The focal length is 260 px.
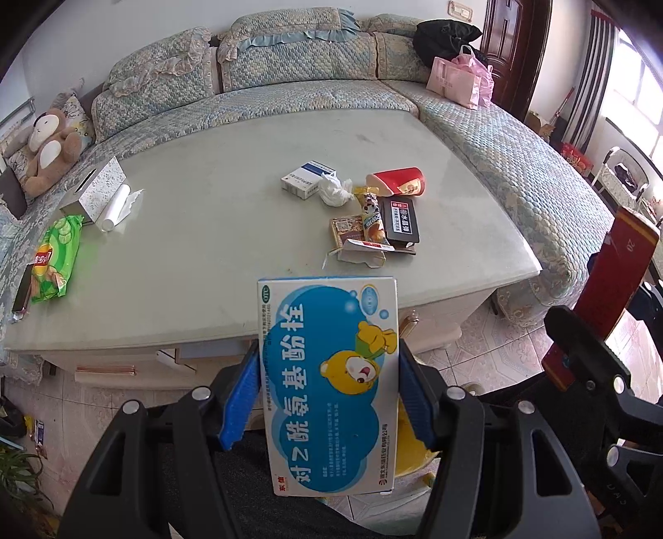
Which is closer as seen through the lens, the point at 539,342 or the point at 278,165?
the point at 278,165

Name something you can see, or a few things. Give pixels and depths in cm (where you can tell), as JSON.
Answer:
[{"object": "phone", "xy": [23, 290]}, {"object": "green chip bag", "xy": [55, 257]}, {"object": "table", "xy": [215, 231], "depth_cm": 39.0}, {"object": "plush toy", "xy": [47, 149]}, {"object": "paper roll", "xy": [116, 207], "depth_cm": 41.2}, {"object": "tissue box", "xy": [93, 188]}]

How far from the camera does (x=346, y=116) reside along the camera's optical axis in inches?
25.76

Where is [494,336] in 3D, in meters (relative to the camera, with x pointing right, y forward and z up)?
(0.608, 0.766, -0.209)

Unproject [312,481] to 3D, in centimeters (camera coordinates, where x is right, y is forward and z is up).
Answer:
(-0.8, 9.3, -9.7)

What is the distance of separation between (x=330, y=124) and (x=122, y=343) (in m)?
0.695

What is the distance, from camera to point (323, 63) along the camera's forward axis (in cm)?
107.8

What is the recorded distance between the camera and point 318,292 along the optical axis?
4.13 inches

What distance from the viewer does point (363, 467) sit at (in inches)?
3.75

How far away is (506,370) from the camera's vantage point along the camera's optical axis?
2.273 ft

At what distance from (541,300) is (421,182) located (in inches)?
20.34

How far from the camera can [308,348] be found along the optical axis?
0.332 ft

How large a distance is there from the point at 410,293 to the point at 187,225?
0.387m

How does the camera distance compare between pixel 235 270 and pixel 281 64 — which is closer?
pixel 235 270

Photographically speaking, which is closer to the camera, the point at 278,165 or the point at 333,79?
the point at 278,165

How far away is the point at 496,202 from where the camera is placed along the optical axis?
0.445 metres

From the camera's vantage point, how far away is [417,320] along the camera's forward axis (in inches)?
18.90

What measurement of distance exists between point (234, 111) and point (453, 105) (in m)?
1.089
